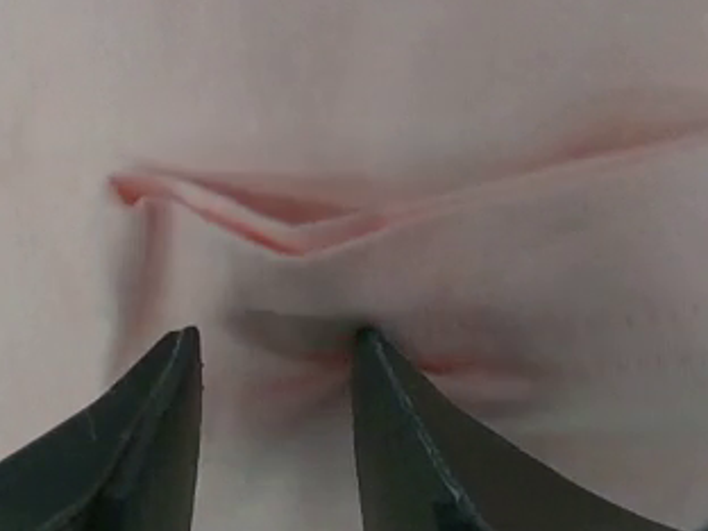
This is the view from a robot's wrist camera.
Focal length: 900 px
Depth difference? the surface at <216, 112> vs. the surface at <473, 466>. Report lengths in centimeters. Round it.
6 cm
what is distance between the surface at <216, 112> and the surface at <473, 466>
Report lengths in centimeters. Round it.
8 cm
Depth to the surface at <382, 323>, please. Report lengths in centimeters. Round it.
15 cm
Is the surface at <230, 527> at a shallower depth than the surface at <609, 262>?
nope
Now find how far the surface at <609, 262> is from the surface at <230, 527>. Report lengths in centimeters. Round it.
9 cm
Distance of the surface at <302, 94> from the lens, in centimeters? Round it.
15 cm
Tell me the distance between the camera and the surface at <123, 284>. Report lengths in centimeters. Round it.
17 cm
